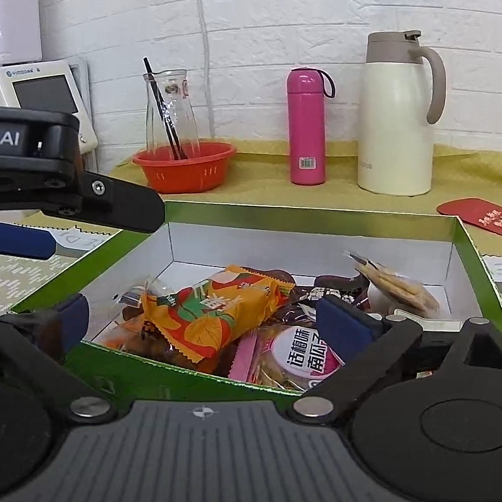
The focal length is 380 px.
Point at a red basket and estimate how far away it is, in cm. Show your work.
Position in the image: (201, 173)
Opposite edges: (144, 173), (227, 164)
Apparent size = √((227 - 144)² + (173 - 164)²) = 83 px
Actual size ≈ 14.4 cm
Distance = focal length · actual size / apparent size = 380 · 14.4 / 83 = 65.9 cm
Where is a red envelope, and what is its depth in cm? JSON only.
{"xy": [496, 219], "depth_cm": 40.3}
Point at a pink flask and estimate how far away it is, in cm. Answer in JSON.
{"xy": [306, 84], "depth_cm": 60.1}
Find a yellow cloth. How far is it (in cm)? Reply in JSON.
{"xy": [490, 176], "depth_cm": 54.8}
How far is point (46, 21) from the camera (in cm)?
82.2
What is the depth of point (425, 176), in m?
0.539
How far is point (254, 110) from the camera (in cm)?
72.1
